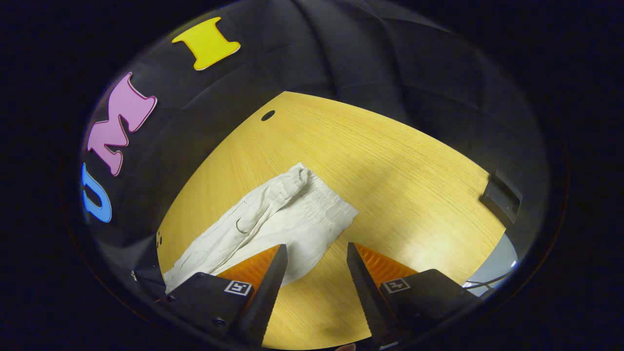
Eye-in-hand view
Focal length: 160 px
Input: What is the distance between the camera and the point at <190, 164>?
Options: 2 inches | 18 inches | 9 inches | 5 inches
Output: 18 inches
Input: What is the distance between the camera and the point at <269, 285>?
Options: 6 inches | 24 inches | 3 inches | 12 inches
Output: 3 inches
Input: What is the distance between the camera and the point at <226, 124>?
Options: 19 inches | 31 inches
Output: 19 inches
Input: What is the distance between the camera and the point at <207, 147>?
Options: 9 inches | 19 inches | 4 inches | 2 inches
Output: 19 inches
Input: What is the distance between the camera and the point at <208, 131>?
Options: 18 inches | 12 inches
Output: 18 inches
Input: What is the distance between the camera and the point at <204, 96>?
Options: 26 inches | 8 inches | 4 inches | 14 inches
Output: 14 inches
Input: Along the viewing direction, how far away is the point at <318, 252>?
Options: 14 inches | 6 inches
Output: 6 inches
